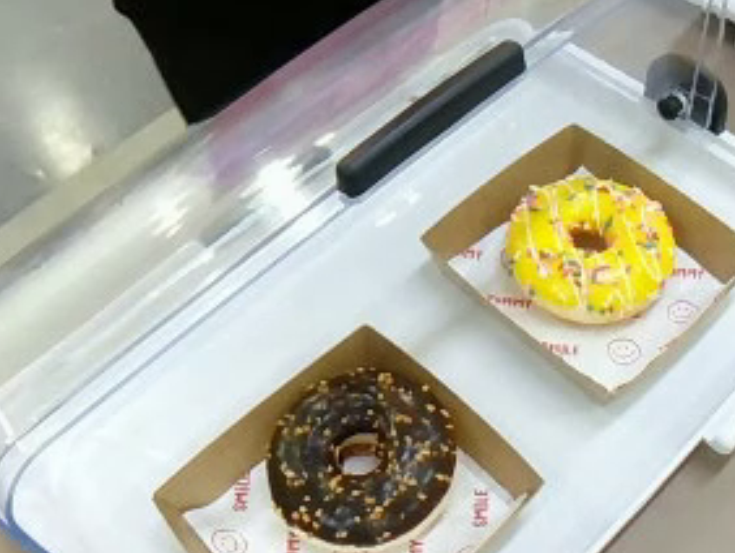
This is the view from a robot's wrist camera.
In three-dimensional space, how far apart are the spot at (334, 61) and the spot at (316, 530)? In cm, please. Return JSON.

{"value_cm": 21.4}

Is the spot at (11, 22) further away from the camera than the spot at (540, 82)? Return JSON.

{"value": true}

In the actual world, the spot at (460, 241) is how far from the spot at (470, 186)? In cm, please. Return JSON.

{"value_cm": 4.9}

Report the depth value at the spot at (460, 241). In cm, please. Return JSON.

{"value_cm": 53.7}

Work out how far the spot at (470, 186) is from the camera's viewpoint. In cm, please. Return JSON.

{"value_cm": 57.0}

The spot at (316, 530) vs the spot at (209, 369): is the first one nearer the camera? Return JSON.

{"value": true}

